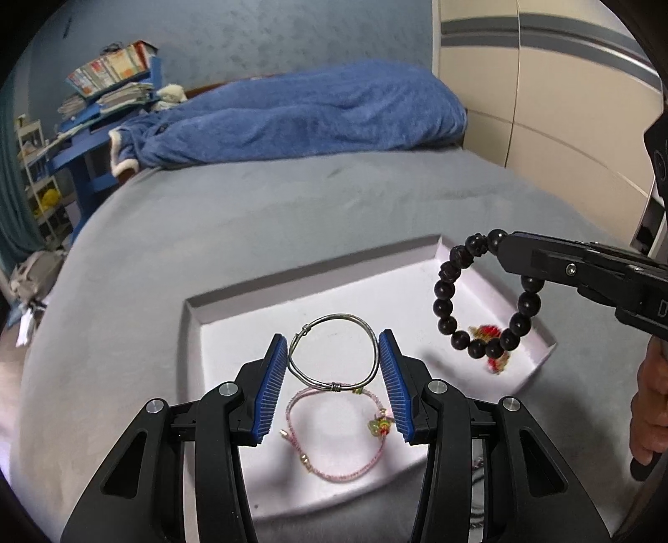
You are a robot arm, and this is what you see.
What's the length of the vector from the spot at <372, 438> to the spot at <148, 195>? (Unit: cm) Around 72.5 cm, point to point.
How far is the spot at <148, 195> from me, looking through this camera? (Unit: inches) About 20.9 in from the camera.
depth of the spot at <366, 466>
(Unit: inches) It's roughly 5.3 in from the lens.
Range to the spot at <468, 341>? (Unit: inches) Estimated at 5.2 in.
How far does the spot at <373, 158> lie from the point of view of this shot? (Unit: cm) The spot at <373, 158> sits about 70.8 cm away.
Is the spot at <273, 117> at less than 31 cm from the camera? no
